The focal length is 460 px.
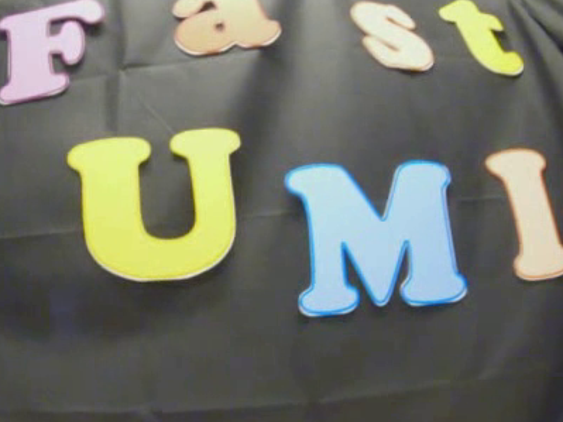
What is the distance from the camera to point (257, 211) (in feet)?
2.864

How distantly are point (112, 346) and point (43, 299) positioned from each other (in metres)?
0.177

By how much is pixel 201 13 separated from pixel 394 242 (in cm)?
72.1

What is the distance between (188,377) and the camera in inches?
30.50

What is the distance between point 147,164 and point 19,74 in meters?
0.476

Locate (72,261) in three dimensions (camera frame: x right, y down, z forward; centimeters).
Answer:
(-40.4, 11.0, 79.9)

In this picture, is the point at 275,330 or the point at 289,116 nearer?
the point at 275,330

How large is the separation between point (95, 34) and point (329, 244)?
788mm

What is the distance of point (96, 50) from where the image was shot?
0.987 meters

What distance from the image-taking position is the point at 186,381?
0.771 m

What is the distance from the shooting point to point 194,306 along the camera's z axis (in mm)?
814

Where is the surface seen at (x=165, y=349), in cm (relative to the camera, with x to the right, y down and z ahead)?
(-20.6, 29.2, 78.3)

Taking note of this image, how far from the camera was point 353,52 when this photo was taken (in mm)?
992

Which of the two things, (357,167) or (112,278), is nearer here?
(112,278)

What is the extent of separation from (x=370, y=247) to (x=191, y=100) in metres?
0.491

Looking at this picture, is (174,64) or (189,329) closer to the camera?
(189,329)

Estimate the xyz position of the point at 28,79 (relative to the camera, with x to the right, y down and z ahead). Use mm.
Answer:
(-579, -398, 956)

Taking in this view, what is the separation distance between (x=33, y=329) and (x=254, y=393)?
1.515 ft

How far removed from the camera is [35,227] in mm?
811

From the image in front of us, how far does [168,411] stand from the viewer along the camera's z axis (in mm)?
751

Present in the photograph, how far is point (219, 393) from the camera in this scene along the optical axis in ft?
2.539
